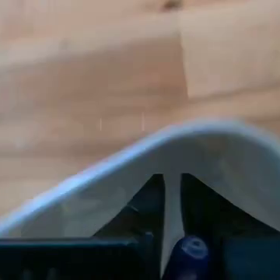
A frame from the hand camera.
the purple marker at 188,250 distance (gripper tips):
0.044 meters
